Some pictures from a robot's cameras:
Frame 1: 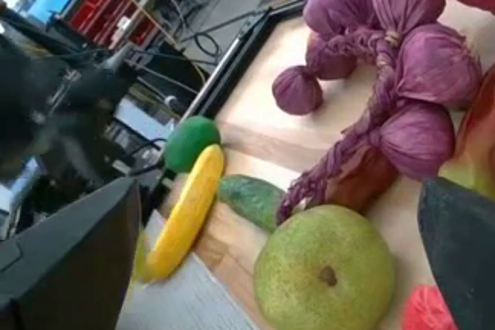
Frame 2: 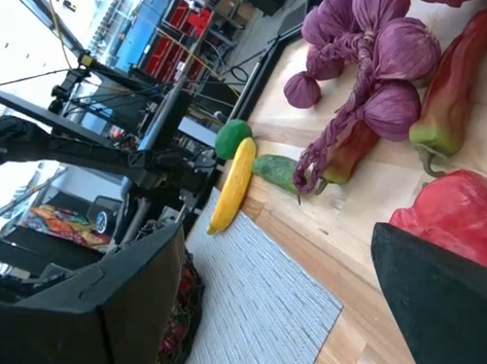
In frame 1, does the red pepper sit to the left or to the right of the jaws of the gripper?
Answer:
right
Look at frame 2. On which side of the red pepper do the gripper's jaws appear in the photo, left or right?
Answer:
left
